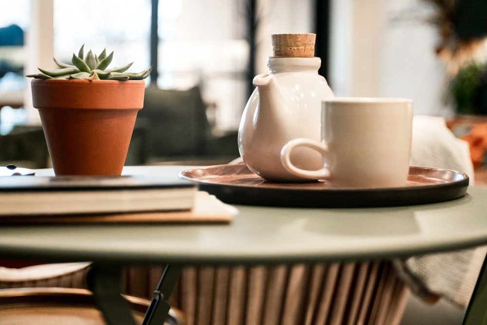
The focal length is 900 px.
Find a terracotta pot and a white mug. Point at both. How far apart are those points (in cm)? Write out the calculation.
Terracotta pot: at (88, 123), depth ≈ 90.6 cm
White mug: at (360, 143), depth ≈ 80.0 cm
Offset in the image plane ≈ 26.1 cm
Depth offset = 90.6 − 80.0 = 10.6 cm
Straight-line distance = √(offset in the image plane² + depth offset²) = √(26.1² + 10.6²) = 28.2 cm
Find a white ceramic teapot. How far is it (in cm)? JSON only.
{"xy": [285, 110], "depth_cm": 87.7}
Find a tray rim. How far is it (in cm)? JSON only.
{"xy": [335, 193], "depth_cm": 76.9}
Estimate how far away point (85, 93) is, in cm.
89.6
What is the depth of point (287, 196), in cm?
77.3
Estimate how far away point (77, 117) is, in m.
0.902
